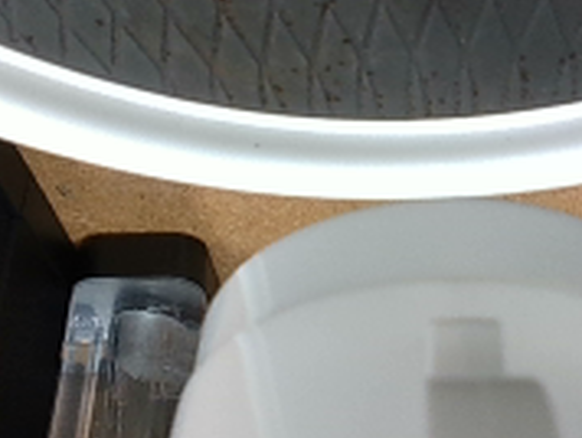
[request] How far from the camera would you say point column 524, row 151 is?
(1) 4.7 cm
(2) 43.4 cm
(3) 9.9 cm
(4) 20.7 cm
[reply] 4
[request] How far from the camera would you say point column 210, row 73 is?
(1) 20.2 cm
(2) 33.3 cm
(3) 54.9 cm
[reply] 1
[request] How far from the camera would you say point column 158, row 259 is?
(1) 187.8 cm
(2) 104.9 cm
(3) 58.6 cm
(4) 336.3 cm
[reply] 3
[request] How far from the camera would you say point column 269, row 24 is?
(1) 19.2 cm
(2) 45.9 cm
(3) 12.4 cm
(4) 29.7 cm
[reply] 1
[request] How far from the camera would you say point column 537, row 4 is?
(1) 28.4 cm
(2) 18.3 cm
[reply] 2
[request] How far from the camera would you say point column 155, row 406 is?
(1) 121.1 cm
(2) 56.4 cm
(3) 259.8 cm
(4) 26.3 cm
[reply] 2
